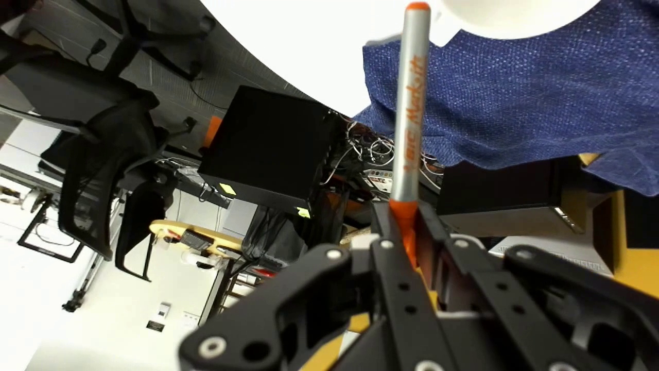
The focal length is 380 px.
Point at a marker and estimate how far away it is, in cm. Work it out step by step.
Location: (412, 103)
Opposite edges: (395, 134), (421, 135)
Span in the image = √((421 − 395)² + (135 − 134)²) = 26 px
True span ≈ 1.1 cm
Distance from the camera = focal length × true span ÷ span in the image = 380 × 1.1 ÷ 26 = 16.1 cm
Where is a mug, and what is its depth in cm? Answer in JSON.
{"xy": [519, 16], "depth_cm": 22.8}
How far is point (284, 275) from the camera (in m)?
0.109
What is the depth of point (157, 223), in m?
2.063
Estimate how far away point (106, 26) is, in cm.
159.7
